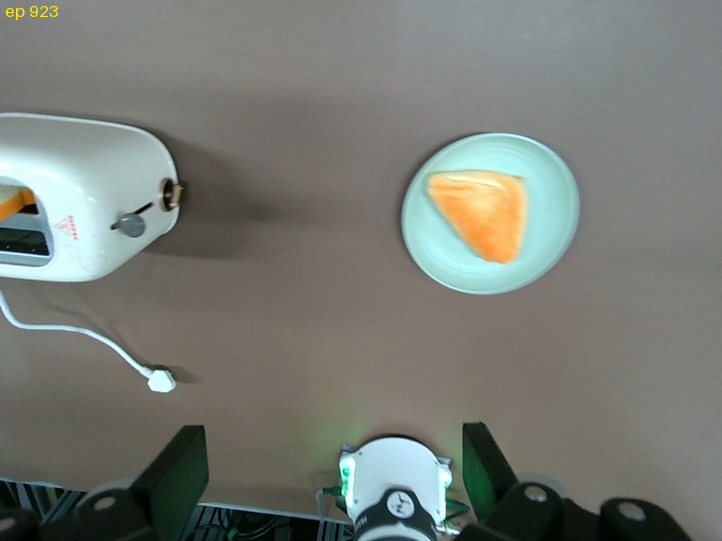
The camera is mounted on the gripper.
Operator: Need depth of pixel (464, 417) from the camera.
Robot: I'd say 68.0 cm.
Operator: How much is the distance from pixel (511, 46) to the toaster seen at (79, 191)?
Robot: 44.0 cm
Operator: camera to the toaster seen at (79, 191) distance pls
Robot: Roughly 38.0 cm from the viewpoint.
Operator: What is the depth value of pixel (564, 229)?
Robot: It's 52.0 cm away.
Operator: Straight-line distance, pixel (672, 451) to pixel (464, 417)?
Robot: 34.2 cm
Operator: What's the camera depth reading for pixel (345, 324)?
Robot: Pixel (345, 324) sits about 61.3 cm away.
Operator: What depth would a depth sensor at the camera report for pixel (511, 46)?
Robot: Roughly 44.7 cm.
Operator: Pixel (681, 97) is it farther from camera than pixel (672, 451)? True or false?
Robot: False.
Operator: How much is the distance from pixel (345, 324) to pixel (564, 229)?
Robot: Around 30.9 cm.
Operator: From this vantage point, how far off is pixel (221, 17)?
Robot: Approximately 45.1 cm.
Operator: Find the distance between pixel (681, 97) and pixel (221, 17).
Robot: roughly 49.5 cm
